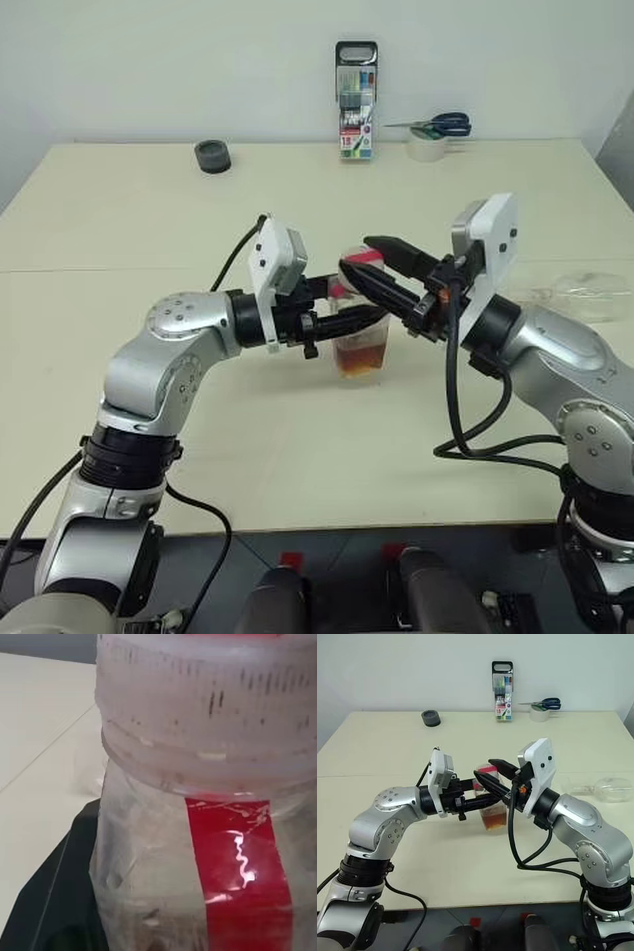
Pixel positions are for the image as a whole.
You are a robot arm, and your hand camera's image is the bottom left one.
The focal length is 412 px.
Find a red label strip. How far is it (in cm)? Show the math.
Pixel: (238, 899)
Endpoints: (206, 909), (291, 898)
Apparent size = sqrt((291 - 206)^2 + (909 - 898)^2) = 86 px
Actual size: about 1.2 cm
Distance = focal length * actual size / apparent size = 412 * 1.2 / 86 = 5.7 cm
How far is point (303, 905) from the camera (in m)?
0.055
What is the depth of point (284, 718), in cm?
5.6
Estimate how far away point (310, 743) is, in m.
0.060
